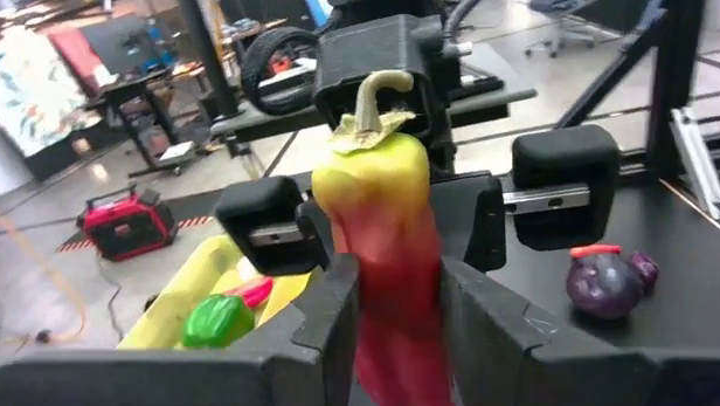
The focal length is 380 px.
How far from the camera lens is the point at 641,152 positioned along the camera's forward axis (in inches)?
22.12

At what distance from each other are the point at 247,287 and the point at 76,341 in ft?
6.914

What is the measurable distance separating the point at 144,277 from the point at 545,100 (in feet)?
10.441

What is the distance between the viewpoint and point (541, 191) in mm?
173

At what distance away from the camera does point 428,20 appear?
0.515 ft

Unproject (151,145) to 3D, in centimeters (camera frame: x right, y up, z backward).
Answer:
(-238.2, 65.4, -432.6)

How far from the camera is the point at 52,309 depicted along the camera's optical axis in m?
2.377

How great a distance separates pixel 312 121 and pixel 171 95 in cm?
432.0

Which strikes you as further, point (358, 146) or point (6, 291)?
point (6, 291)

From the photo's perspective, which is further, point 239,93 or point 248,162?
point 248,162

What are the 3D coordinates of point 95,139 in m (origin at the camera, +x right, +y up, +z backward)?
(-3.529, 0.841, -5.042)

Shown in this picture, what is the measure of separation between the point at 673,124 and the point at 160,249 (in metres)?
2.855

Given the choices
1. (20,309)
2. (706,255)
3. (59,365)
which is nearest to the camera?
(59,365)

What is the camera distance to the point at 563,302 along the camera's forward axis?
41.1 centimetres

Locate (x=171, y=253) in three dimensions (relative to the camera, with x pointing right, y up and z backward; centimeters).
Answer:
(-128.9, -34.3, -258.6)

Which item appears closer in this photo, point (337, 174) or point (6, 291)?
point (337, 174)

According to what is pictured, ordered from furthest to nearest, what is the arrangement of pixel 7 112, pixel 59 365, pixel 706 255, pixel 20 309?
pixel 7 112
pixel 20 309
pixel 706 255
pixel 59 365

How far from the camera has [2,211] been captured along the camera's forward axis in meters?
4.476

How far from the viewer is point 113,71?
3452 millimetres

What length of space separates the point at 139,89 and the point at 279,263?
4152mm

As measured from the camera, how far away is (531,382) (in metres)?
0.054

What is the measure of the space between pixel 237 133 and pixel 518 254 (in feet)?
2.472

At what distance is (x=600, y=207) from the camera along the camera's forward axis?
166mm
